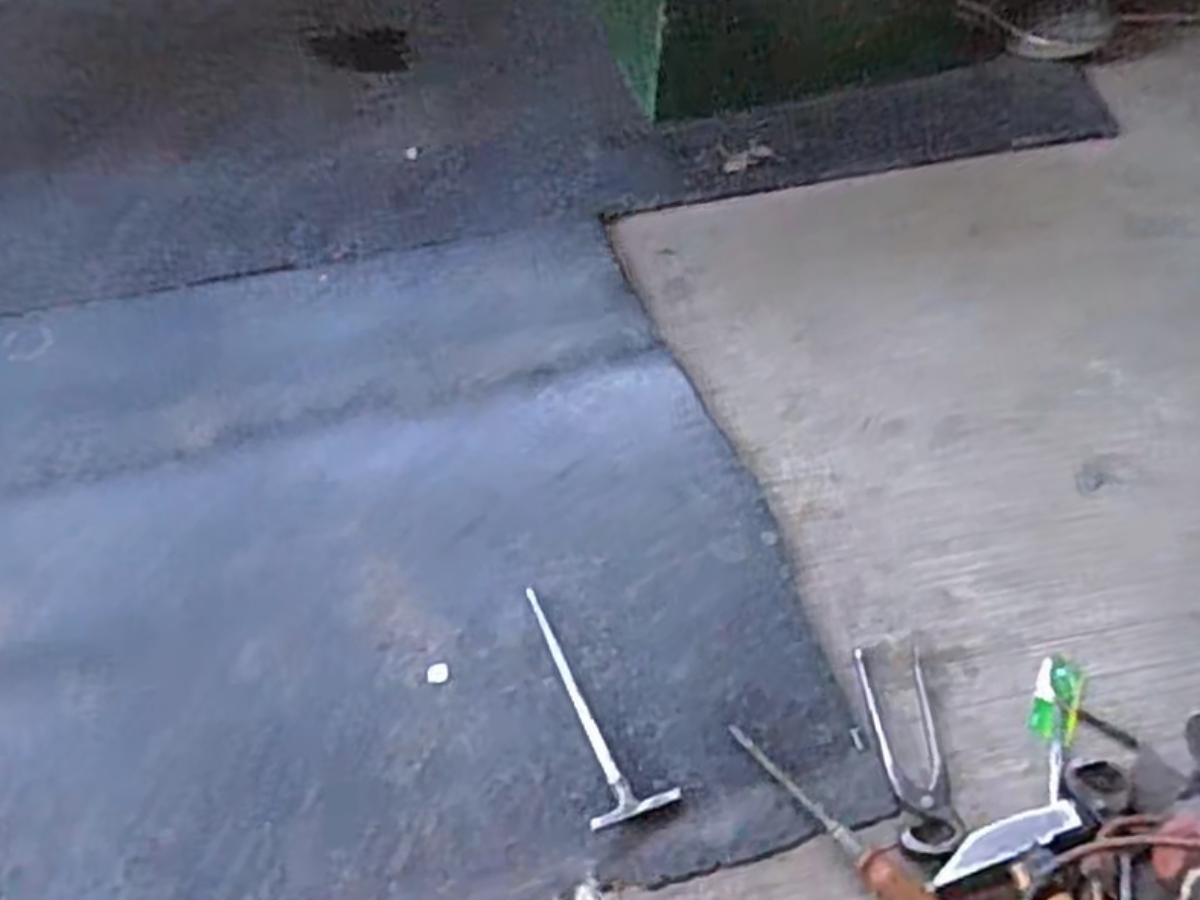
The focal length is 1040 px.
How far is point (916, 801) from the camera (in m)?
0.77
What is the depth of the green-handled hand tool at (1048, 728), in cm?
76.3
